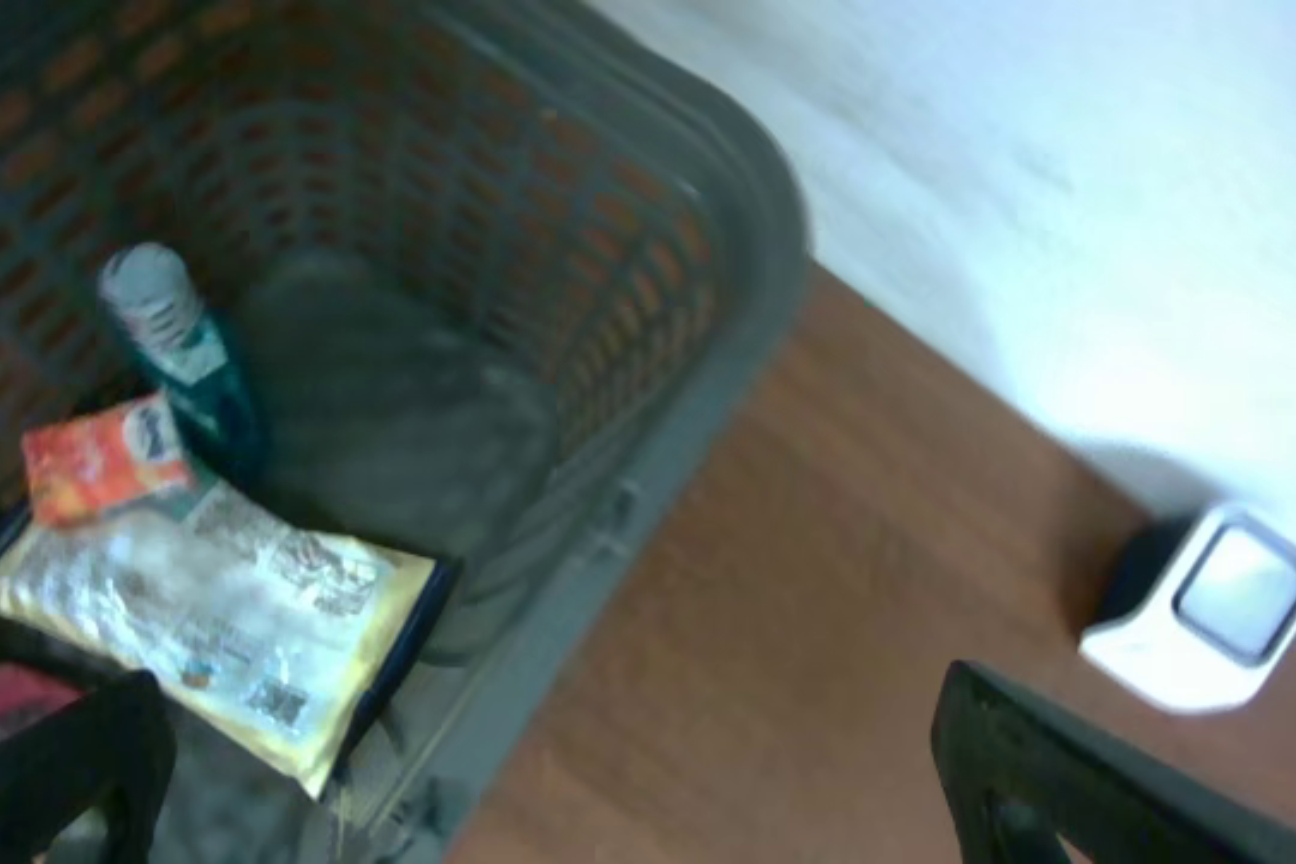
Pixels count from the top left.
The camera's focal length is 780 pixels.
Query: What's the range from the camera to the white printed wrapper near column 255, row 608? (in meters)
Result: 0.413 m
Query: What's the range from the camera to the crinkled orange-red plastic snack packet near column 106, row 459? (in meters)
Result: 0.387 m
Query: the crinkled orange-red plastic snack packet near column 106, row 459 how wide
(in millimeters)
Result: 47 mm
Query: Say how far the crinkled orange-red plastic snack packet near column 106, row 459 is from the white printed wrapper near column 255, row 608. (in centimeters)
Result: 10.6 cm
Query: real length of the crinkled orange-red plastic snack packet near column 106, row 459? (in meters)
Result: 0.074 m
